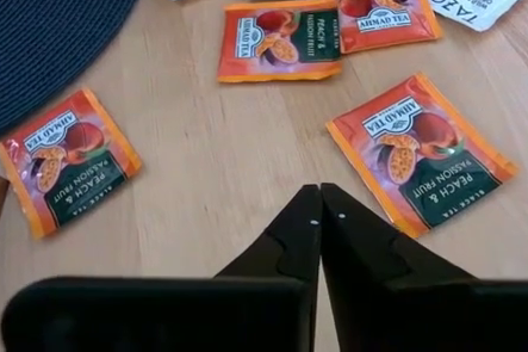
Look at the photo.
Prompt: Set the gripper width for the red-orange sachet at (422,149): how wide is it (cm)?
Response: 6.5 cm.

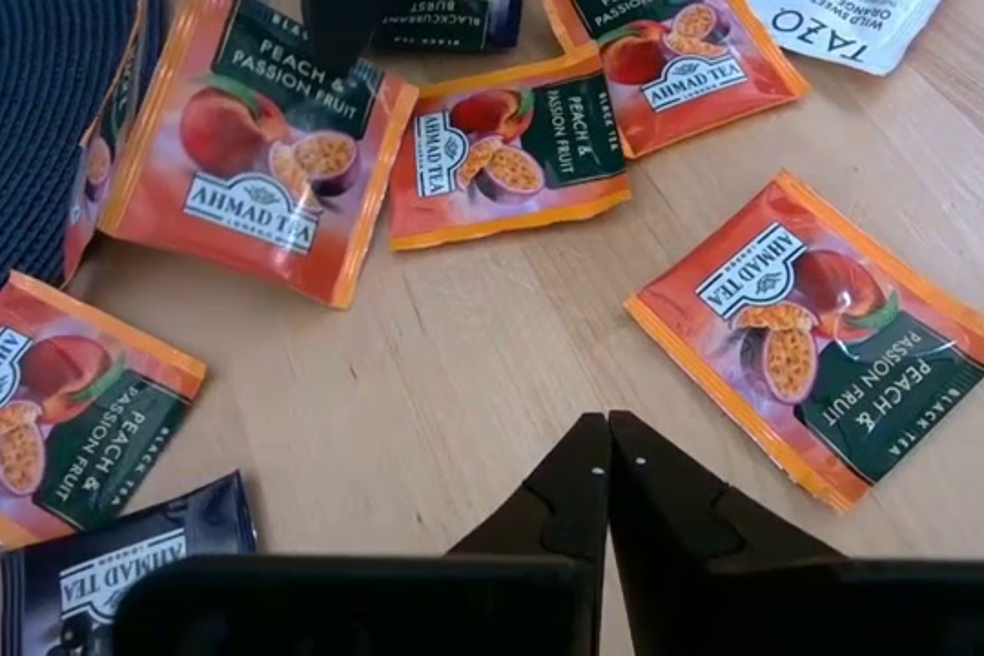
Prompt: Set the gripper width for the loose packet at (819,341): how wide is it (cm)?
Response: 7.4 cm.

